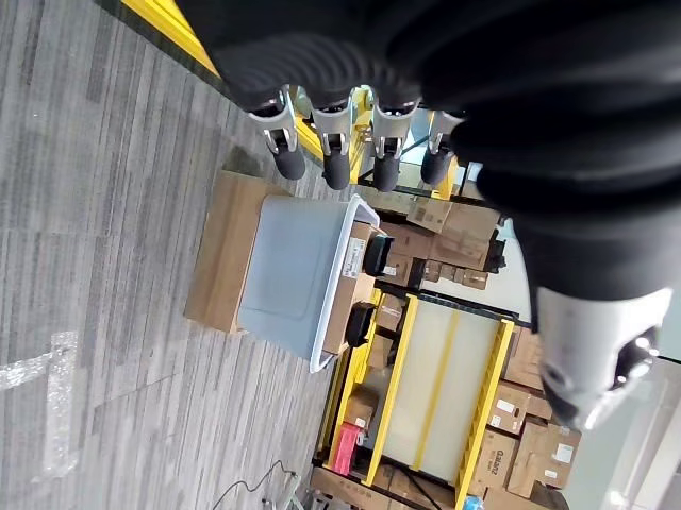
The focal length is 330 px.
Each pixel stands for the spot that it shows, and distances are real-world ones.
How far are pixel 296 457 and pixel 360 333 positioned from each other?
198.7cm

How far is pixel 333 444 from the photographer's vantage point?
2779mm

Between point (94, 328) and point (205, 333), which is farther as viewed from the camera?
point (205, 333)

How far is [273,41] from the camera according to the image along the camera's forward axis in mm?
62

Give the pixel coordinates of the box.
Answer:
(293,282)

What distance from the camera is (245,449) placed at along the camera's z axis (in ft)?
5.543

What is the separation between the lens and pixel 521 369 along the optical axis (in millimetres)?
2419

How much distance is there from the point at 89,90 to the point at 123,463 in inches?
38.67

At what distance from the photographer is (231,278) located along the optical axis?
1.015 metres

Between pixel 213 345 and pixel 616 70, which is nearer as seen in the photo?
pixel 616 70

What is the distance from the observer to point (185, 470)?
126.8cm

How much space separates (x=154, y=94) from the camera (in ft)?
2.607

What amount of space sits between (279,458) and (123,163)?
202.5 centimetres

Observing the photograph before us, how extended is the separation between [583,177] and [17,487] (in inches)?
43.23

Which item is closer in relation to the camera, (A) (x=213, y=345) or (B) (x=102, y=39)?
(B) (x=102, y=39)

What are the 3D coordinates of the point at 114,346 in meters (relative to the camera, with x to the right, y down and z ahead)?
(-0.598, 0.185, 0.854)

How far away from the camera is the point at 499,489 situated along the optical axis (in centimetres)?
246.0

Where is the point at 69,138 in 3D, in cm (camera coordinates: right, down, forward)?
(-54.2, -26.5, 64.7)
